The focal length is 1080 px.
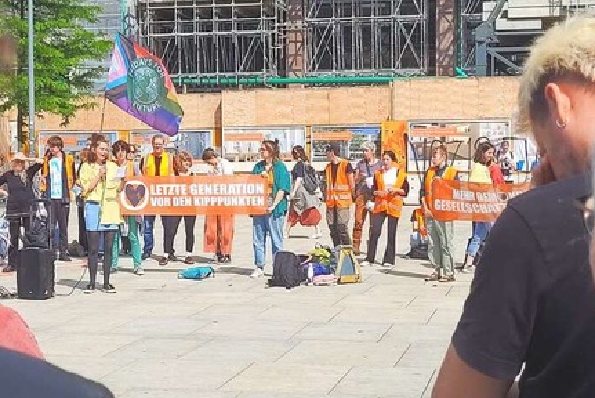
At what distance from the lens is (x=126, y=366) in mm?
8264

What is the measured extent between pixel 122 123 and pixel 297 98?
6.40 m

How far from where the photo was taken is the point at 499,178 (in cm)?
1488

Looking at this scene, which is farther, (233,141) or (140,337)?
(233,141)

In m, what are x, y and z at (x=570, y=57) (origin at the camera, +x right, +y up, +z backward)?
(0.63, 0.33, -2.52)

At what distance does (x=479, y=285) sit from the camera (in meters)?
2.26

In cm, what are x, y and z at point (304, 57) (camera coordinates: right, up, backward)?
(29, 609, -4640)

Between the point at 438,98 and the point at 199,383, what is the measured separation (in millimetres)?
28342

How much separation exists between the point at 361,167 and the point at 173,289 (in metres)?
6.35

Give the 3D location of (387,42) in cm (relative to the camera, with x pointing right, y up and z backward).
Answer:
(381, 666, -4600)

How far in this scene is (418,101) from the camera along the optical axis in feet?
116

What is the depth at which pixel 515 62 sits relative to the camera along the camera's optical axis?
141ft

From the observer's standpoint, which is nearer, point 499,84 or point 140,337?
point 140,337

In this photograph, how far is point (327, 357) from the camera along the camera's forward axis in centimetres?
867

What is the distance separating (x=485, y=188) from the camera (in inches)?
574

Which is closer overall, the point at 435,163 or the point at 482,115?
the point at 435,163

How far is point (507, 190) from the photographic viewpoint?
14.8m

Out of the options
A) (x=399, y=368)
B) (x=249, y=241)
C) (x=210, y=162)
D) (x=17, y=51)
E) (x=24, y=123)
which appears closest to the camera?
(x=17, y=51)

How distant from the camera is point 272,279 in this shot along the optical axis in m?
13.5

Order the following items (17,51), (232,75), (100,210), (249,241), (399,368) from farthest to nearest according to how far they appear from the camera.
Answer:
(232,75)
(249,241)
(100,210)
(399,368)
(17,51)

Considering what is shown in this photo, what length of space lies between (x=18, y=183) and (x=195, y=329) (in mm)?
5444

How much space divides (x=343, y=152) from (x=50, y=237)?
2080 centimetres

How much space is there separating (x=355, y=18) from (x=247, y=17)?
487cm
